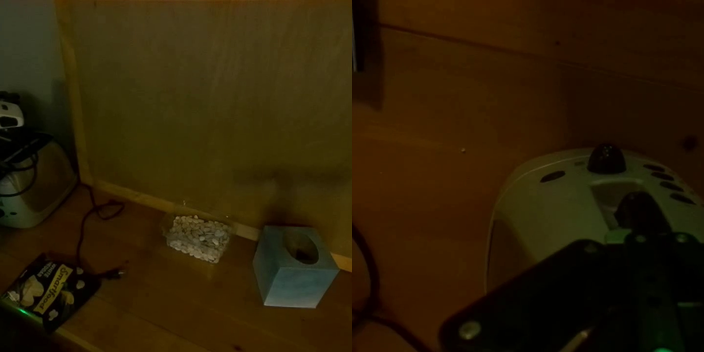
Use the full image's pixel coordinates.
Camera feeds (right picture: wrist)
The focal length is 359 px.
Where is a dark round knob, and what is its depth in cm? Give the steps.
Pixel: (607, 160)
Edges: (589, 158), (624, 158)
Span in the image = 624 − 589 = 35 px
Physical span ≈ 2.4 cm
Distance = focal length × physical span / span in the image = 359 × 2.4 / 35 = 24.6 cm
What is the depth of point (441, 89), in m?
0.267
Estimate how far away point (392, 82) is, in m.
0.259
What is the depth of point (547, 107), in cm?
28.5
